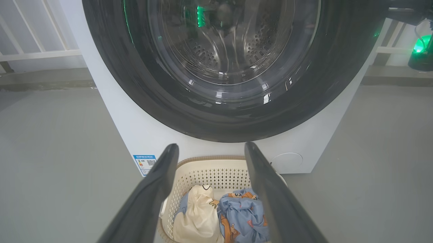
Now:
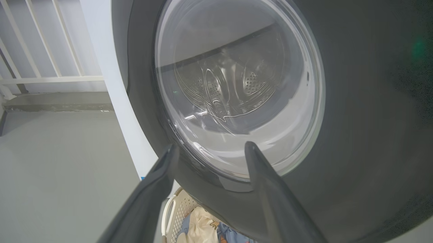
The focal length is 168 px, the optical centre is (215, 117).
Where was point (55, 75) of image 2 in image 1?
[38, 50]
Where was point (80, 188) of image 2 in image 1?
[72, 169]
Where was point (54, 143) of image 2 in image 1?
[43, 123]
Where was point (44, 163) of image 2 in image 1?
[34, 144]
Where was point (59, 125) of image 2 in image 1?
[47, 104]
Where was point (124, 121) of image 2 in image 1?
[109, 93]
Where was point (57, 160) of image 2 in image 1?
[47, 140]
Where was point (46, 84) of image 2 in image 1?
[31, 61]
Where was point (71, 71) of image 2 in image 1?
[55, 45]
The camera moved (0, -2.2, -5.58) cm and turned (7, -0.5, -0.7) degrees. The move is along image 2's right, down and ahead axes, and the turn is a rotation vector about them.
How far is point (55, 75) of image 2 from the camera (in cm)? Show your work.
Match in image 1: (38, 50)
Lens distortion: too large to triangulate
Estimated depth ≈ 108.9 cm
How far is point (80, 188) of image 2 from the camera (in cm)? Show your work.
Match in image 1: (72, 169)
Lens distortion: too large to triangulate
Estimated depth ≈ 64.5 cm
